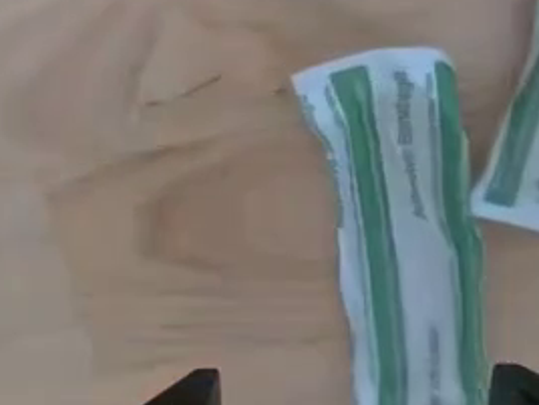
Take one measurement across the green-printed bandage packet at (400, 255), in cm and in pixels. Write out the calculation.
Actual span ≈ 2.9 cm
Opposite edges: (338, 266), (479, 242)
Span in the image = √((479 − 338)² + (266 − 242)²) = 143 px
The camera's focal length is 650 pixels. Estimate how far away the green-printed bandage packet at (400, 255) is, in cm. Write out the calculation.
Distance from the camera = focal length × actual span ÷ span in the image = 650 × 2.9 ÷ 143 = 13.2 cm
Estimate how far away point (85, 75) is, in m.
0.124
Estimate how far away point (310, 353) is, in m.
0.142
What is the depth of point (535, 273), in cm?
13.3
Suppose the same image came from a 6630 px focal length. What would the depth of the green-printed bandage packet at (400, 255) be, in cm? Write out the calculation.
Distance from the camera = focal length × actual span ÷ span in the image = 6630 × 2.9 ÷ 143 = 134.5 cm
